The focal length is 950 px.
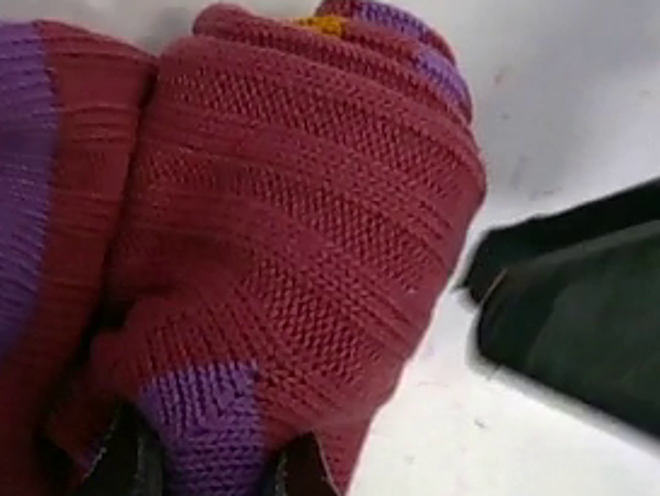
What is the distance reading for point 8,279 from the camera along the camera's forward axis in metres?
0.124

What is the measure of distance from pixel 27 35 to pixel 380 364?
0.209ft

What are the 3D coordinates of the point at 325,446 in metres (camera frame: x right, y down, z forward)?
(-0.001, 0.027, 0.125)

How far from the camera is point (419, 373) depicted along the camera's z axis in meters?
0.236

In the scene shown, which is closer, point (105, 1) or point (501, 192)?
point (105, 1)

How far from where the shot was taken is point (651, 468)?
35.9 cm

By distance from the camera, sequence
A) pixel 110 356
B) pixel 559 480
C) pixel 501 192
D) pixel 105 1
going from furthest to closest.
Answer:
pixel 559 480 > pixel 501 192 > pixel 105 1 > pixel 110 356

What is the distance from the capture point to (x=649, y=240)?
0.125 meters

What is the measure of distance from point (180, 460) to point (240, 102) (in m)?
0.050

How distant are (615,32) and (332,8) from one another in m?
0.138

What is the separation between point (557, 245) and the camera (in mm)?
172

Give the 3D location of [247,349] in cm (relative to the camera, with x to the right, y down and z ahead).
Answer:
(-1.1, 1.3, 12.1)

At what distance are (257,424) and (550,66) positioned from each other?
6.18 inches

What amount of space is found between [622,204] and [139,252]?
0.089 m

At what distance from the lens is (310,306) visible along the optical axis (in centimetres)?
12.3

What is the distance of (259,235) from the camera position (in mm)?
126

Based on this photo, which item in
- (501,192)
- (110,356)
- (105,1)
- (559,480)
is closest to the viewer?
(110,356)

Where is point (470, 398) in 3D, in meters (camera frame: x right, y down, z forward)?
(0.037, 0.041, 0.255)

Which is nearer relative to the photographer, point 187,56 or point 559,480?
point 187,56

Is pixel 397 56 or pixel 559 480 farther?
pixel 559 480

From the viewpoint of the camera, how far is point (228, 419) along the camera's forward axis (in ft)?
0.385

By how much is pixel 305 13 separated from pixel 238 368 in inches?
3.36

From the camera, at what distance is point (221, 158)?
0.430 feet
